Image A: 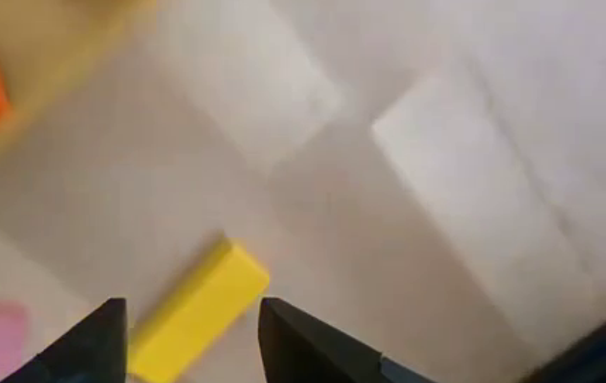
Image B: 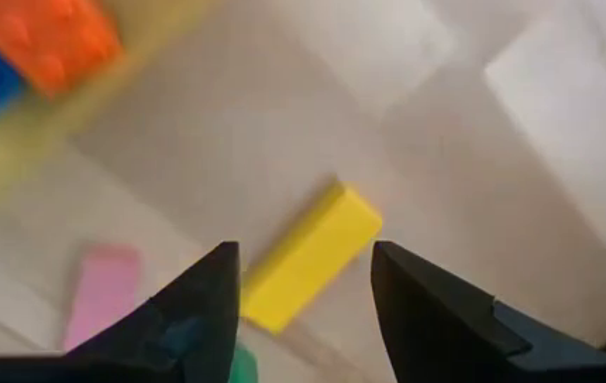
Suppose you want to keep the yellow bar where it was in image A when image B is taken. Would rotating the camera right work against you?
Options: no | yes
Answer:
no
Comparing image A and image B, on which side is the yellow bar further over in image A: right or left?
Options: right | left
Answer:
left
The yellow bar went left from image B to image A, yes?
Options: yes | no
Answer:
yes
